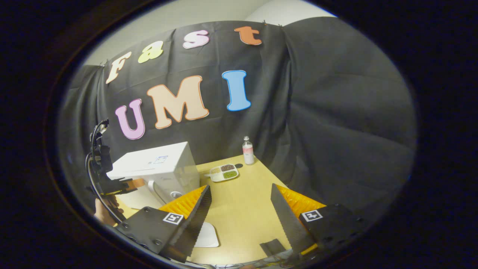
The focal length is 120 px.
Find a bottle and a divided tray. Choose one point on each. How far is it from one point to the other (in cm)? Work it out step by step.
Bottle: at (247, 150), depth ≈ 64.0 cm
Divided tray: at (224, 172), depth ≈ 62.4 cm
Difference in the image plane ≈ 18.9 cm
Depth difference = 64.0 - 62.4 = 1.6 cm
Straight-line distance = √(difference in the image plane² + depth difference²) = √(18.9² + 1.6²) = 19.0 cm
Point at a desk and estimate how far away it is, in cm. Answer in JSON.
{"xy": [242, 209], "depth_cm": 36.7}
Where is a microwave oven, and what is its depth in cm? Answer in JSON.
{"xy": [160, 168], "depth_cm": 30.0}
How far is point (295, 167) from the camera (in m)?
0.841
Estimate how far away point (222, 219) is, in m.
0.330
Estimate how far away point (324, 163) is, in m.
0.550
